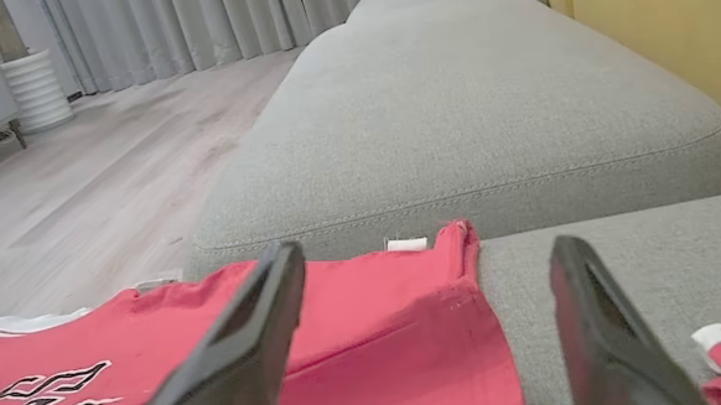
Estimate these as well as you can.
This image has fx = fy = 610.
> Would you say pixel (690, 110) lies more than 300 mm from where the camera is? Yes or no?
yes
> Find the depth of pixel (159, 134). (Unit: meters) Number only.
2.503
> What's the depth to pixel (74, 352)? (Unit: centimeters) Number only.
37.2
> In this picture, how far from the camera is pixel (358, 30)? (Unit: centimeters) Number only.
128.3
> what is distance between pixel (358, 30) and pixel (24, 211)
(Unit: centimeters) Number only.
133.3
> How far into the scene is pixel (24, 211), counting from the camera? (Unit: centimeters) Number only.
201.1
